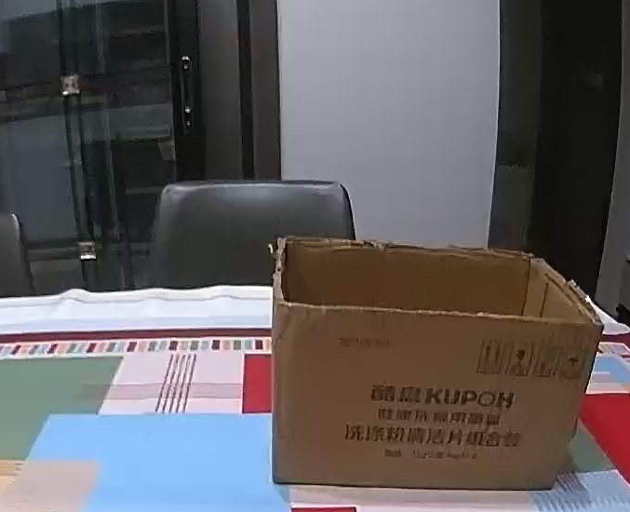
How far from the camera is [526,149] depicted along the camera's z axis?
366.5 centimetres

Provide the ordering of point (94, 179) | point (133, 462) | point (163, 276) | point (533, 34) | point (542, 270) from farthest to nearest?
point (533, 34) → point (94, 179) → point (163, 276) → point (542, 270) → point (133, 462)

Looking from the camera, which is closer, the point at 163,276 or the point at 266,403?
the point at 266,403

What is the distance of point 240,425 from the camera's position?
1.602ft

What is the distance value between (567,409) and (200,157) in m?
1.37

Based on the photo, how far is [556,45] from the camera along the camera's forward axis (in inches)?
128.15

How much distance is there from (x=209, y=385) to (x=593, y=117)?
3.04 metres

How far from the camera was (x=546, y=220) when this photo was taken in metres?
3.52

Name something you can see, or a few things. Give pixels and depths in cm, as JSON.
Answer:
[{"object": "cardboard box", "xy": [424, 380], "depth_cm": 37.7}]

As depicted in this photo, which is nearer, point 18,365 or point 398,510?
point 398,510

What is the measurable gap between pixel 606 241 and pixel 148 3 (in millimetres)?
2419

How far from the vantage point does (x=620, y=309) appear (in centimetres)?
257.7

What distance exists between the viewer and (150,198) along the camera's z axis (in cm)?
164.3

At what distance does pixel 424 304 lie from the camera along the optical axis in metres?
0.52

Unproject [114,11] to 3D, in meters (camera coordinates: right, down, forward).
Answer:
(-0.524, -0.725, 1.466)

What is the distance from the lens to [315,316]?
14.31 inches

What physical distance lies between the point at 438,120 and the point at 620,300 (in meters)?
1.64

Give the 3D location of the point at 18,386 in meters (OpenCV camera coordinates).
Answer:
(-0.313, 0.129, 0.537)
